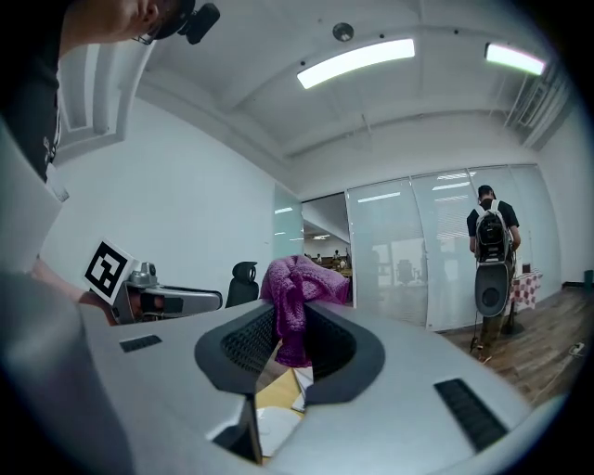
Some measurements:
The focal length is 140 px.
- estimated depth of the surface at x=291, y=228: 238.3 cm
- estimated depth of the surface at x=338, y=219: 308.4 cm
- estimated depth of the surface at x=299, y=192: 282.0 cm
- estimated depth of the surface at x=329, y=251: 353.3 cm
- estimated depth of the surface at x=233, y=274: 116.5 cm
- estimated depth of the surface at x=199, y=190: 119.5 cm
